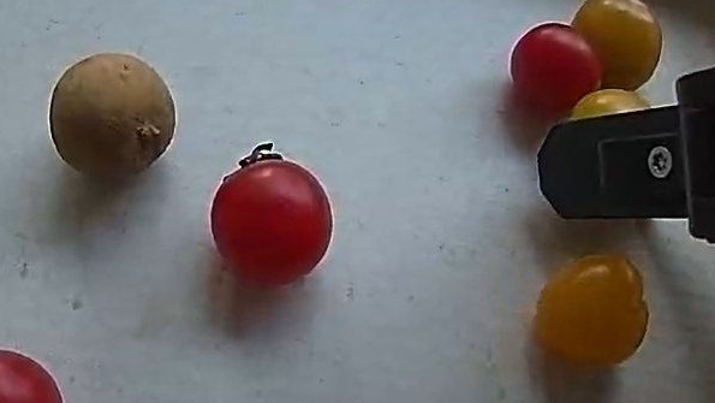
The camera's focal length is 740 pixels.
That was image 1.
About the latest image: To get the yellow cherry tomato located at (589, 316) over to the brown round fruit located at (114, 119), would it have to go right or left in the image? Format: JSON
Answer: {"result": "left"}
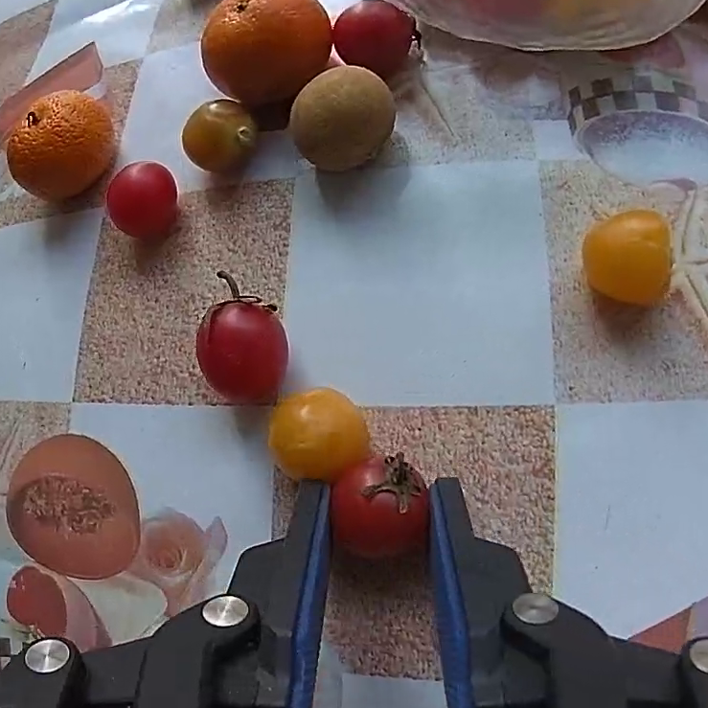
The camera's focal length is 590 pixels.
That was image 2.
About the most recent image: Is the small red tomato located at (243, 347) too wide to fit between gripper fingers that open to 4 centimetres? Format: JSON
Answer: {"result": false}
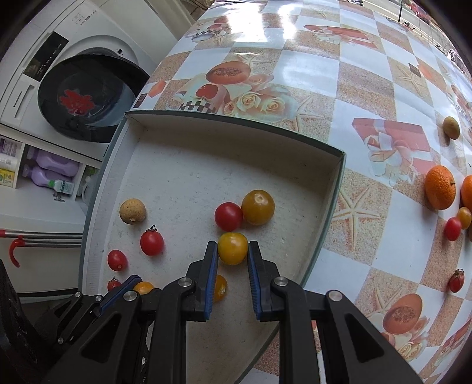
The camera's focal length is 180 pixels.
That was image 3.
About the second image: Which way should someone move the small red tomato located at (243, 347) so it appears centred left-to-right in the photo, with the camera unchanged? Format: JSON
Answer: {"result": "right"}
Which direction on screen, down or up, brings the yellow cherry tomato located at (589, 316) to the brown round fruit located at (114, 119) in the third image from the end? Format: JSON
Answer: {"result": "up"}
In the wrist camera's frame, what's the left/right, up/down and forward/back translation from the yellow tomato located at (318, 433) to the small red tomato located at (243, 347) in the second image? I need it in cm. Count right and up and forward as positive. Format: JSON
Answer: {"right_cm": -1.7, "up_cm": 1.8, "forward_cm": 0.6}
